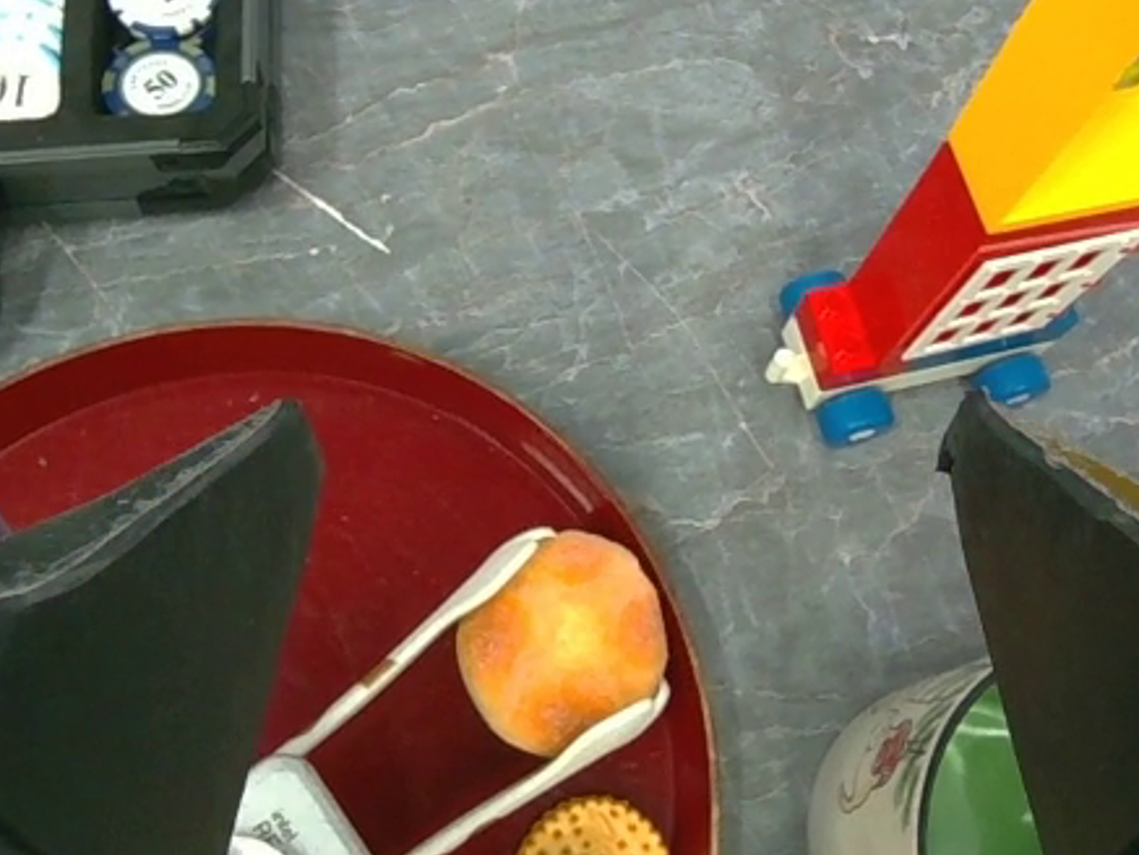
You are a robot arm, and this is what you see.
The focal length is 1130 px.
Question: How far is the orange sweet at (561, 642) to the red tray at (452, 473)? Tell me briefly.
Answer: 8.6 cm or so.

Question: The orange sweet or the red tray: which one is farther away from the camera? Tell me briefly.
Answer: That would be the red tray.

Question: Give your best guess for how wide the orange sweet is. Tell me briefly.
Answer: Just about 6.3 cm.

